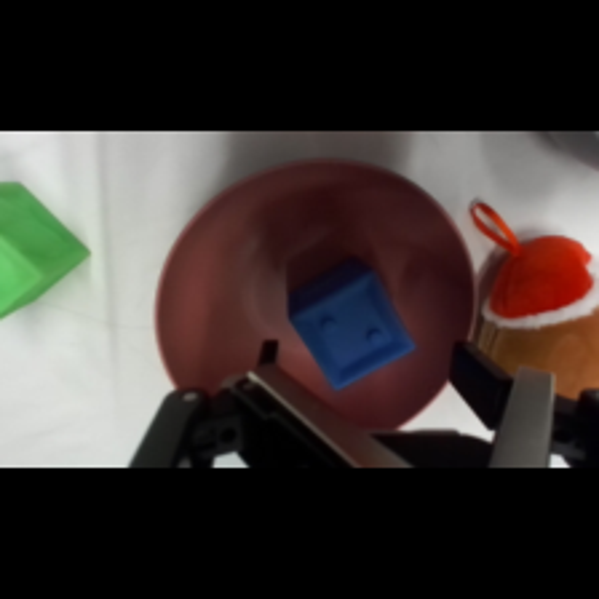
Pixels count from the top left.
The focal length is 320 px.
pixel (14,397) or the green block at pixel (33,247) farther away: pixel (14,397)
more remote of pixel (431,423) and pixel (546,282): pixel (431,423)
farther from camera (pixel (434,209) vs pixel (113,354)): pixel (113,354)
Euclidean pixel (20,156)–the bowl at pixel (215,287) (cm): 13.1
